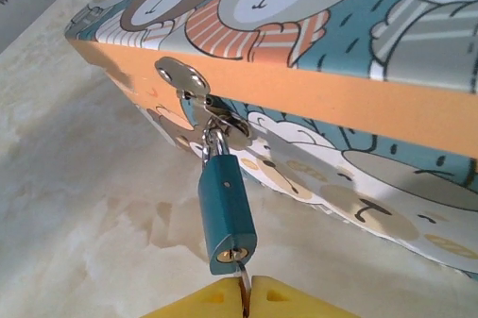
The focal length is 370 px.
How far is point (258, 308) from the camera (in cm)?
7.4
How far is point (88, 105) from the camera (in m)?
0.277
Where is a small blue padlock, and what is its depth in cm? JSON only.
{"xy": [230, 233], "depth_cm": 8.6}
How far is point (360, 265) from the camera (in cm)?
11.2
